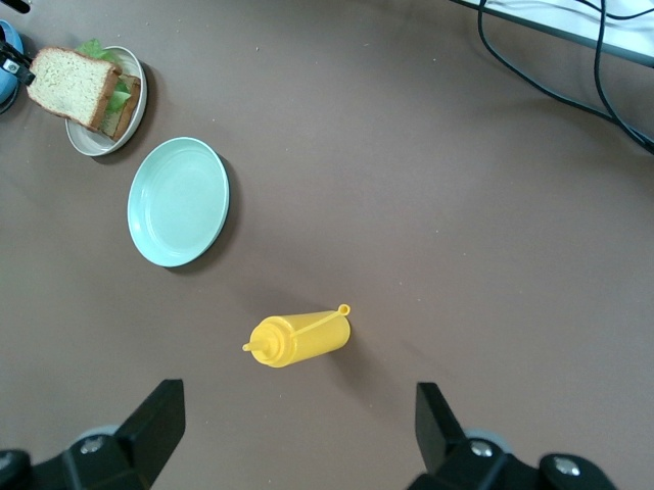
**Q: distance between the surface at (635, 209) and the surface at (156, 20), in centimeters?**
76.8 cm

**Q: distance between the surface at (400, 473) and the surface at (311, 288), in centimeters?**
23.7 cm

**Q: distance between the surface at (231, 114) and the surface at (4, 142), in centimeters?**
61.3 cm

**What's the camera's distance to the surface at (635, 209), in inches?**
Estimated at 14.9 in.

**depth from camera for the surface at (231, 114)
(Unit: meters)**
Around 0.597 m.

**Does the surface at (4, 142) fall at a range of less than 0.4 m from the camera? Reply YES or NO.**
NO

